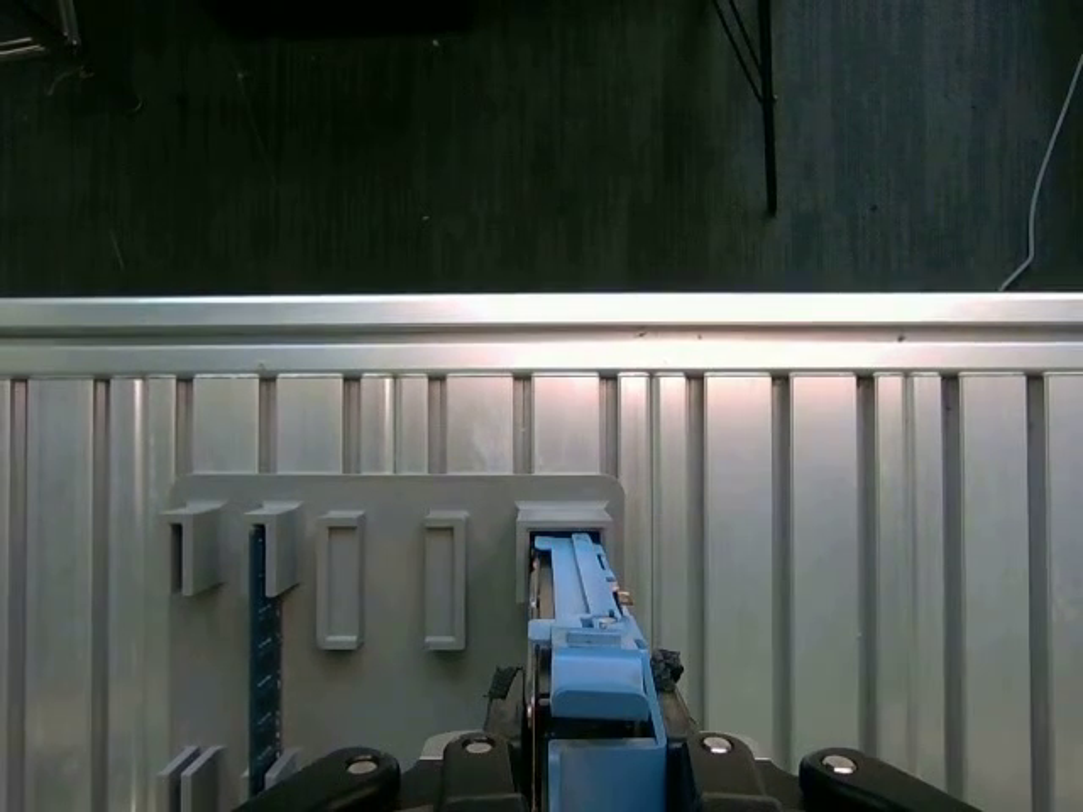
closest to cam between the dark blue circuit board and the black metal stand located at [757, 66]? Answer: The dark blue circuit board
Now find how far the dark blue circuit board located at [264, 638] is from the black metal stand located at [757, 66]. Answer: 43.7 inches
